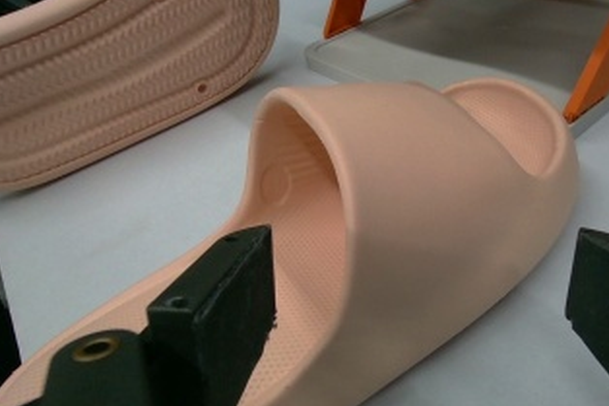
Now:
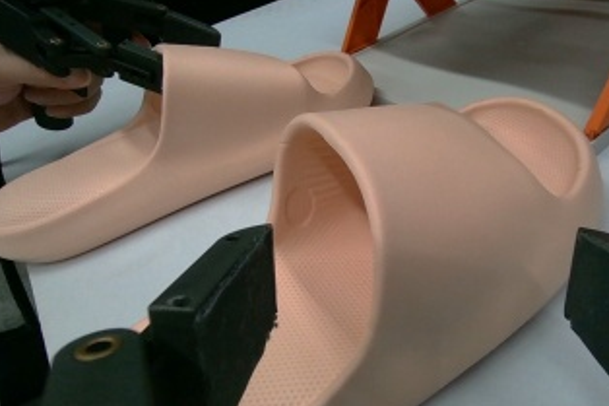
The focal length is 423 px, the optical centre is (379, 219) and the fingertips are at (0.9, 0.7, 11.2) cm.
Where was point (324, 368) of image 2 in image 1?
[297, 343]
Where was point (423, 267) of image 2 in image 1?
[397, 250]
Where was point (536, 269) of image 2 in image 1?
[513, 251]
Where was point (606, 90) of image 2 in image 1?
[584, 73]
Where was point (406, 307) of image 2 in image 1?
[378, 289]
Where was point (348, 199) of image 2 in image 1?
[324, 178]
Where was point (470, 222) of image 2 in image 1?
[445, 204]
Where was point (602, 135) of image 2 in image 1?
[580, 118]
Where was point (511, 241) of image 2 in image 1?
[486, 222]
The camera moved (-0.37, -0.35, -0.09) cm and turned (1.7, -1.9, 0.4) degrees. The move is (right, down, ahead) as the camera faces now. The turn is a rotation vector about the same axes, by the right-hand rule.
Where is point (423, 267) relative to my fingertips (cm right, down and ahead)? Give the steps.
Match in image 1: (397, 250)
Lens distortion: small
With the camera's turn undone = (397, 250) rotated by (-1.7, 1.9, -0.4) degrees = (411, 263)
Shift in x = 411 - 423 = -12 px
Pixels from centre = 411 - 379 = 32 px
Depth = (focal length · move right - pixels from centre · move ahead) / shift = (423 · (-0.37) - 32 · (-0.09)) / (-12) = (-156.51 - (-2.88)) / (-12) = -153.63 / (-12) = 12.8 cm
Right of the camera = (x - centre x) · depth / focal length = (423 - 379) · 12.8 / 423 = 1.3 cm
Down from the camera = (y - centre y) · depth / focal length = (267 - 219) · 12.8 / 423 = 1.5 cm
Offset = (right, down, depth) - fingertips = (1.3, 1.5, 12.8) - (0.9, 0.7, 11.2) = (0.4, 0.8, 1.6) cm
Between the fingers? maybe
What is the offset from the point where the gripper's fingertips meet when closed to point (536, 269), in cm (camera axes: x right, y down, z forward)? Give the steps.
Match in image 1: (513, 251)
Lens distortion: small
With the camera's turn undone = (513, 251) rotated by (-1.7, 1.9, -0.4) degrees = (529, 263)
Shift in x = 529 - 536 = -7 px, too small to triangulate
Estimated depth ≈ 15.7 cm
Right of the camera = (x - centre x) · depth / focal length = (536 - 379) · 15.7 / 423 = 5.8 cm
Down from the camera = (y - centre y) · depth / focal length = (269 - 219) · 15.7 / 423 = 1.9 cm
Offset = (right, down, depth) - fingertips = (5.8, 1.9, 15.7) - (0.9, 0.7, 11.2) = (4.9, 1.2, 4.5) cm
Between the fingers? no
